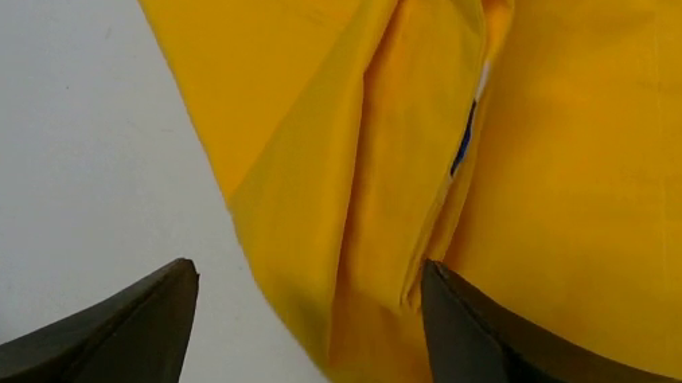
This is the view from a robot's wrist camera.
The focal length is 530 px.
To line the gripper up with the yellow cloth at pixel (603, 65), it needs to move 12.8 cm to the right.
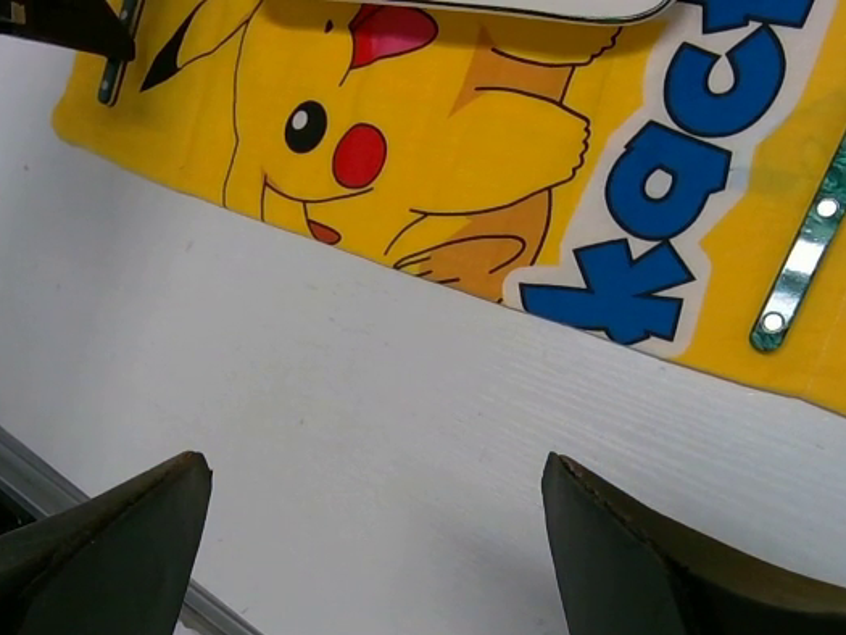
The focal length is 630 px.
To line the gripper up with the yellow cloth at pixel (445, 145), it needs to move 2.7 cm to the right.
